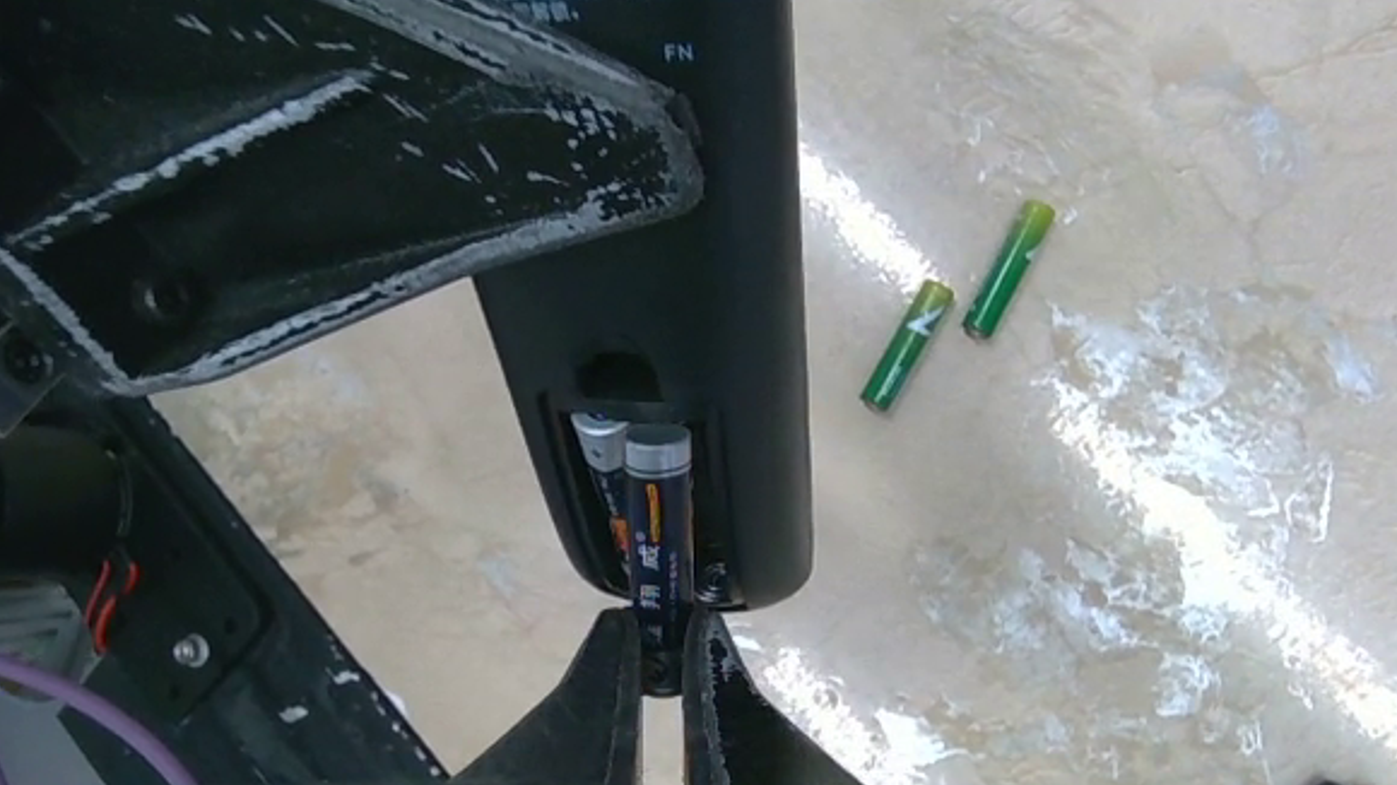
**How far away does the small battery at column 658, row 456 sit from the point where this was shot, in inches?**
5.0

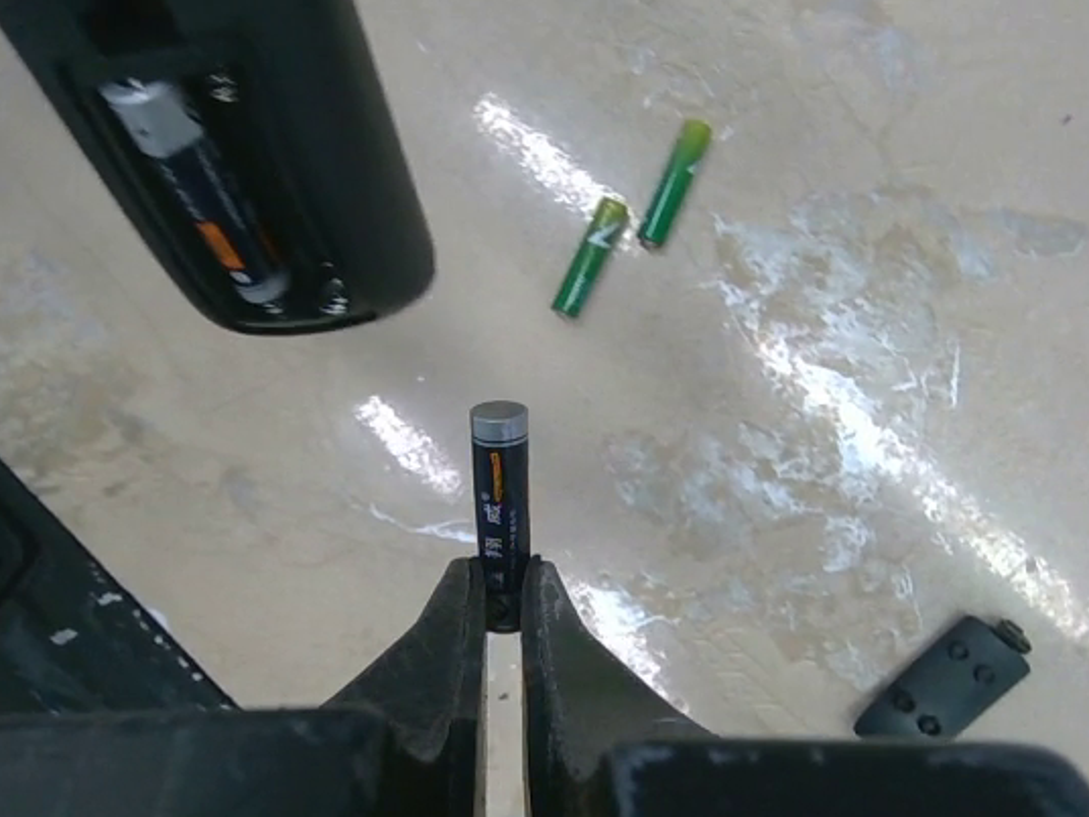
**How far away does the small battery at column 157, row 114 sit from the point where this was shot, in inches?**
4.2

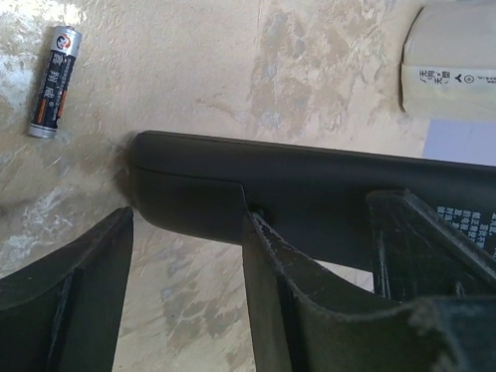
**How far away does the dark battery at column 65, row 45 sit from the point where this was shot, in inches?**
5.7

